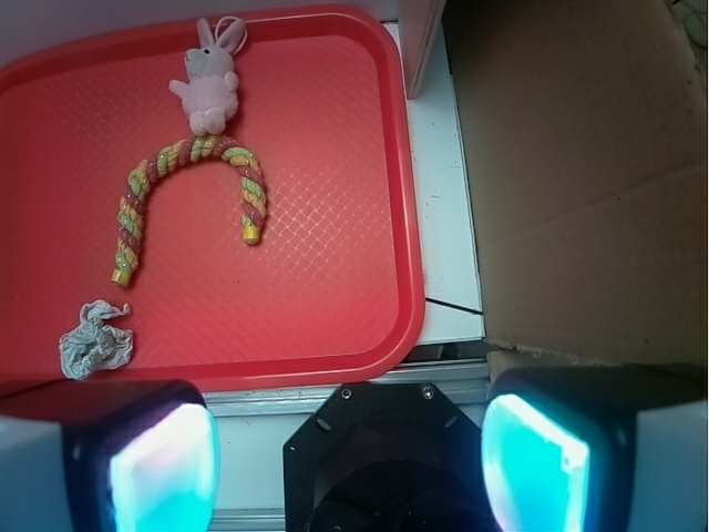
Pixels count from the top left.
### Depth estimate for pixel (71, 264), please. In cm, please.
27.7 cm

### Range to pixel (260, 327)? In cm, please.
27.0 cm

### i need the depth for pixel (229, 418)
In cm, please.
27.3 cm

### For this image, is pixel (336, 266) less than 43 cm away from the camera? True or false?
true

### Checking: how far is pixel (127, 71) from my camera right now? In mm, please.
287 mm

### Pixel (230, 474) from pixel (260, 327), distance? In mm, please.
116 mm

